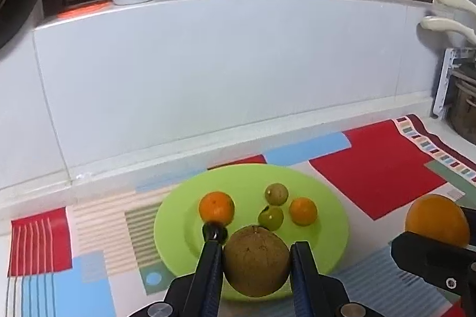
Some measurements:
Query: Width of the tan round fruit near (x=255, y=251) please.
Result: 23 mm.
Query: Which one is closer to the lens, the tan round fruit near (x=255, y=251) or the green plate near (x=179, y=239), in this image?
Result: The tan round fruit.
